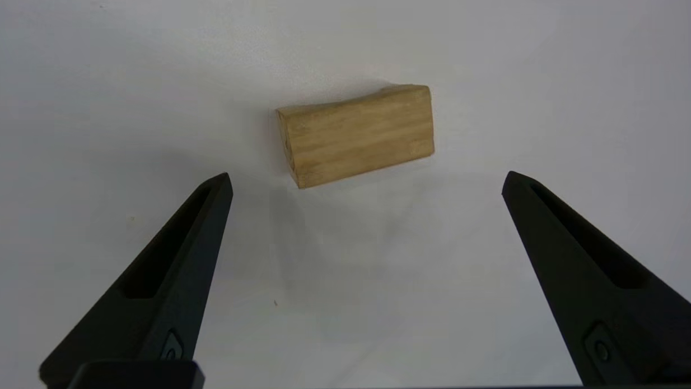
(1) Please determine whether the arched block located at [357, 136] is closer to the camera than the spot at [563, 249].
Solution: No
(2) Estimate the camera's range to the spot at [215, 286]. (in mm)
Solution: About 172mm
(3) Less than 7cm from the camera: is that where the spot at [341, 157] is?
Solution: No
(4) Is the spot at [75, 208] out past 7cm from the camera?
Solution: Yes
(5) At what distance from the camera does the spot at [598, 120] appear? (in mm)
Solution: About 210mm
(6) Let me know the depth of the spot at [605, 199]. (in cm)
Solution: About 23.0cm
